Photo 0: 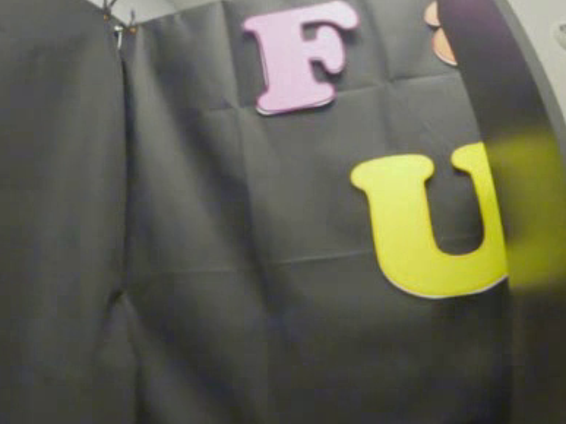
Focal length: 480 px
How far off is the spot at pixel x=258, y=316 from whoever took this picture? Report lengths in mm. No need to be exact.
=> approximately 979mm
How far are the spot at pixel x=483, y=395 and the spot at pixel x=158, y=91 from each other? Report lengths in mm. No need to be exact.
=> approximately 1121mm
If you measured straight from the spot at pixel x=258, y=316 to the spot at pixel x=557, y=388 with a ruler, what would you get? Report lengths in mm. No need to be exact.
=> approximately 658mm
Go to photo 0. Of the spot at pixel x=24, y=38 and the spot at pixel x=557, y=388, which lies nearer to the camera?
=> the spot at pixel x=557, y=388
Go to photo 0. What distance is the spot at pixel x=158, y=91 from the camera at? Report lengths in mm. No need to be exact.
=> approximately 1167mm
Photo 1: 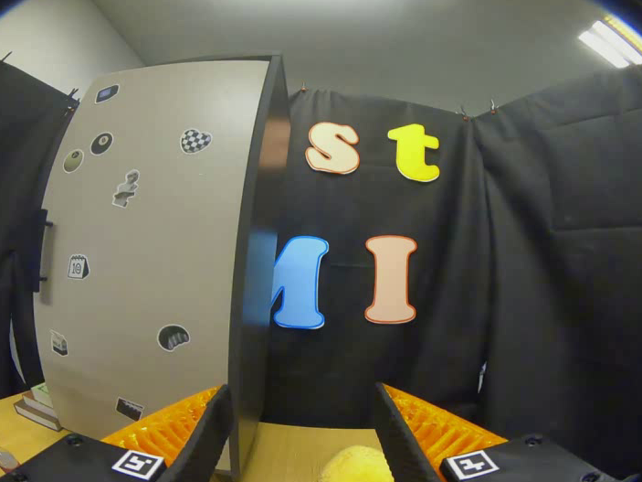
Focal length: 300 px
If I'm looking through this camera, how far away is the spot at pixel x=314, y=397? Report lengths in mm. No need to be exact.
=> approximately 884mm
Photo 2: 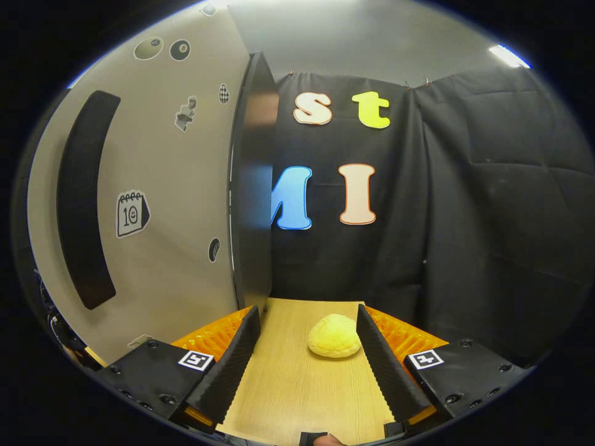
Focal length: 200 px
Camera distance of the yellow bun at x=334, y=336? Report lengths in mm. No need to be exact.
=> approximately 439mm
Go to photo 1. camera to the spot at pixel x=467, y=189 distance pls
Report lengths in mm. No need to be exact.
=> approximately 922mm
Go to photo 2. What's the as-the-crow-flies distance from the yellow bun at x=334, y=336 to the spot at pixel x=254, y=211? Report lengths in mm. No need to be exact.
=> approximately 422mm
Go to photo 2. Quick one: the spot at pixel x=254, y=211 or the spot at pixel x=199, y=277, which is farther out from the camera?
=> the spot at pixel x=254, y=211
